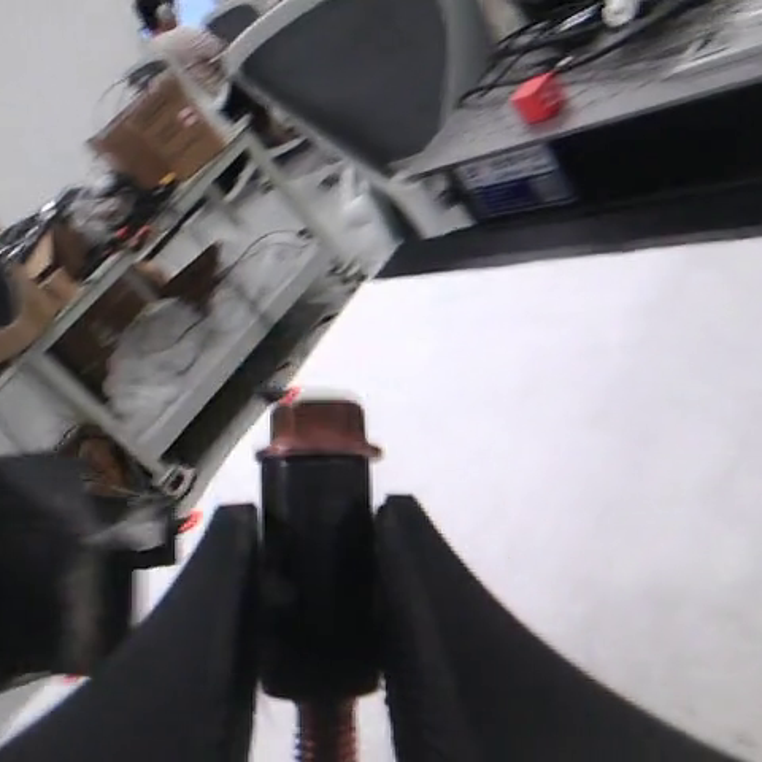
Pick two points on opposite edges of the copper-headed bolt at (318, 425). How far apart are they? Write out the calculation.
Actual size ≈ 1.5 cm
Edges: (270, 423), (365, 428)
Apparent size = √((365 - 270)² + (428 - 423)²) = 95 px
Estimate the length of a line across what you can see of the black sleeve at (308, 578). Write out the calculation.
Actual size ≈ 1.6 cm
Edges: (262, 578), (375, 578)
Apparent size = 375 - 262 = 113 px
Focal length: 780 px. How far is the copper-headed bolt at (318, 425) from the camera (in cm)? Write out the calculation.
Depth = focal length · actual size / apparent size = 780 · 1.5 / 95 = 12.3 cm
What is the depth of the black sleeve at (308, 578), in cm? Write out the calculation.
Depth = focal length · actual size / apparent size = 780 · 1.6 / 113 = 11.0 cm
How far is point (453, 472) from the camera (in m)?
0.541
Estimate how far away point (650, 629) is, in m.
0.370
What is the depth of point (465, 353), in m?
0.641
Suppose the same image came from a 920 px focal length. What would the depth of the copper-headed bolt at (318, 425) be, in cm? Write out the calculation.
Depth = focal length · actual size / apparent size = 920 · 1.5 / 95 = 14.5 cm
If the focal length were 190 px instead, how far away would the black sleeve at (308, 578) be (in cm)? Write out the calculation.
Depth = focal length · actual size / apparent size = 190 · 1.6 / 113 = 2.7 cm
